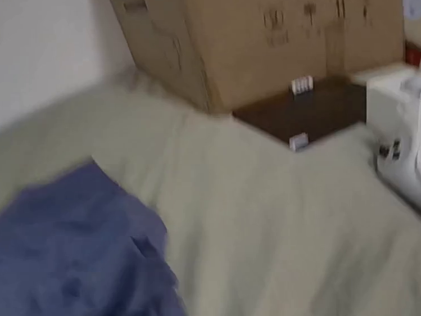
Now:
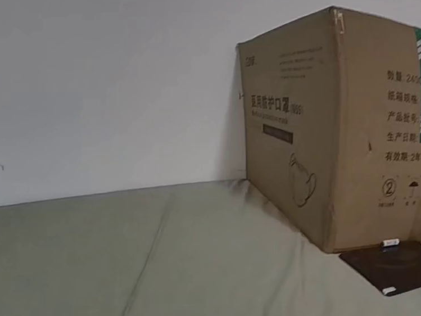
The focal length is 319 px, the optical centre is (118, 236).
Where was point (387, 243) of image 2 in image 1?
[297, 89]
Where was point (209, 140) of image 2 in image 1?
[81, 42]
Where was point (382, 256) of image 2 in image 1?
[293, 106]
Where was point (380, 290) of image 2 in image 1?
[287, 144]
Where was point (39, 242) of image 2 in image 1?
out of view
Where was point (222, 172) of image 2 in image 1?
[107, 68]
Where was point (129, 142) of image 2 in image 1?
out of view
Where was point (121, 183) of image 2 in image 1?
[5, 119]
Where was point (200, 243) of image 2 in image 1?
[66, 153]
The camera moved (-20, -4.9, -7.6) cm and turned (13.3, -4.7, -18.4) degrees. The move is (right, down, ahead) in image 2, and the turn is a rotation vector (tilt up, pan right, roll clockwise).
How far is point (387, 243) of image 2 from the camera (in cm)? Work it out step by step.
Match in image 1: (297, 89)
Lens distortion: too large to triangulate
Depth by eye ≈ 55.2 cm
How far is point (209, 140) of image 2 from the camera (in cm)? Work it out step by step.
Match in image 1: (81, 42)
Lens distortion: too large to triangulate
Depth by eye ≈ 108.8 cm
